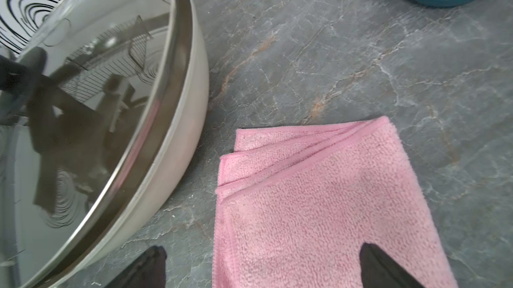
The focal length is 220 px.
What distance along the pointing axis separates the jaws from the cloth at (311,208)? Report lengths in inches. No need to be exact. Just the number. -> 2
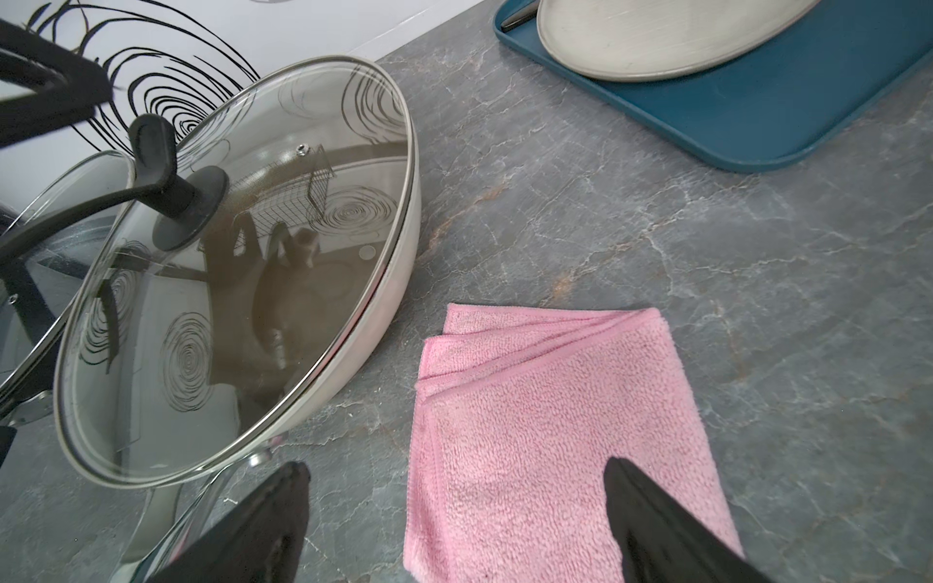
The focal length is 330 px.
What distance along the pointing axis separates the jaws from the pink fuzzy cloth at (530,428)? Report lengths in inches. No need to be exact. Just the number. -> 3
